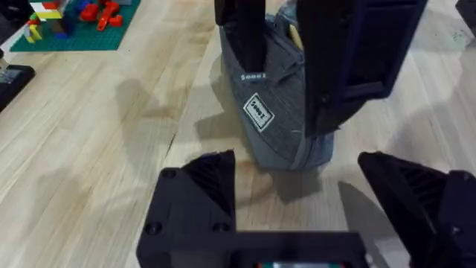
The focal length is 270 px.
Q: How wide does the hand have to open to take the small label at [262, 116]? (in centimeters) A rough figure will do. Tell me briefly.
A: 2 cm
